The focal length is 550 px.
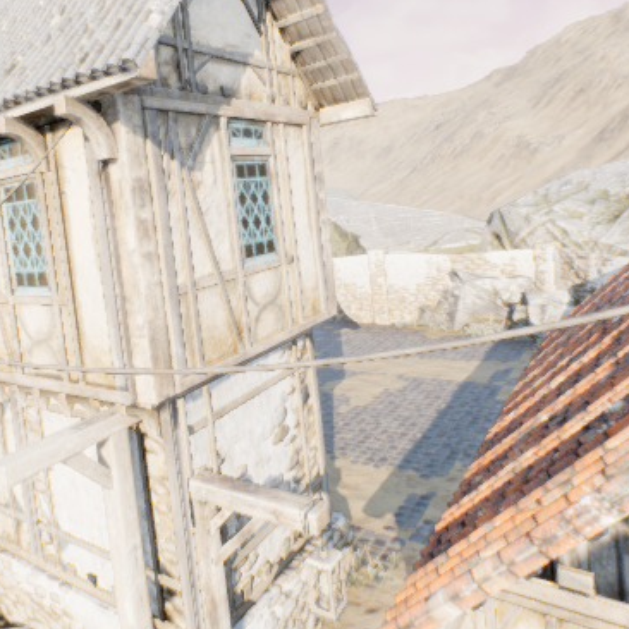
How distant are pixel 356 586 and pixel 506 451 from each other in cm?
469

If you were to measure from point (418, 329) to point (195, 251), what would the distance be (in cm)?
1890

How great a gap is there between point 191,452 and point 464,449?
853 centimetres

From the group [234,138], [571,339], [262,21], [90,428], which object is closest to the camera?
[90,428]

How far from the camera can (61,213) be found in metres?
5.23

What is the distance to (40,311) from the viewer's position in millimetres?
5795

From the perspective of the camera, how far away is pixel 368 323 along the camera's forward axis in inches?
1000

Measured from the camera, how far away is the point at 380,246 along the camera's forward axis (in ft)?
91.5

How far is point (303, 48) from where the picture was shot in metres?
7.55

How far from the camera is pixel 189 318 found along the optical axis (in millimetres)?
5720

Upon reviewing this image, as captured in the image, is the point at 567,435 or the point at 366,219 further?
the point at 366,219

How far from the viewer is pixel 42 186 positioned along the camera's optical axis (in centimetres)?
530

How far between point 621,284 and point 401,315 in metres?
16.4

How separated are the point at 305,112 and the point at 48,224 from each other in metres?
4.21

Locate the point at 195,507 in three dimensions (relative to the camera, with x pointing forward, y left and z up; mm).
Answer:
(6052, 1310, -2036)

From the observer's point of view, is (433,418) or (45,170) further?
(433,418)

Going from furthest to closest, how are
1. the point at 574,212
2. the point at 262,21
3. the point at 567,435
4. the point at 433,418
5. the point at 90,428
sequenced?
the point at 574,212, the point at 433,418, the point at 262,21, the point at 90,428, the point at 567,435

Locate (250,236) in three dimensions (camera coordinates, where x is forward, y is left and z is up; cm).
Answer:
(665, 81, 97)

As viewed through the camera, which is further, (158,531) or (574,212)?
(574,212)

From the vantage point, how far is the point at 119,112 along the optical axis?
4.73 m

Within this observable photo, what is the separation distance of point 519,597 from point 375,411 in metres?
11.2

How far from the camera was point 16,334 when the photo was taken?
6053mm

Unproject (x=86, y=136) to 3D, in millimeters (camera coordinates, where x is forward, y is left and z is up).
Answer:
(4824, 2171, 1696)
